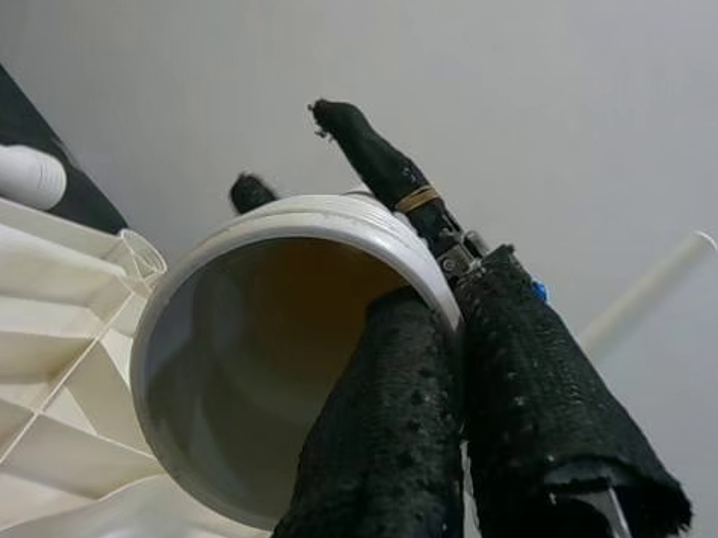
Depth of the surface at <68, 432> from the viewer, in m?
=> Approximately 0.297 metres
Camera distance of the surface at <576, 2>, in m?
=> Approximately 0.654 metres
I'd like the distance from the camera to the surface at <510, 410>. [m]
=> Approximately 0.061 metres
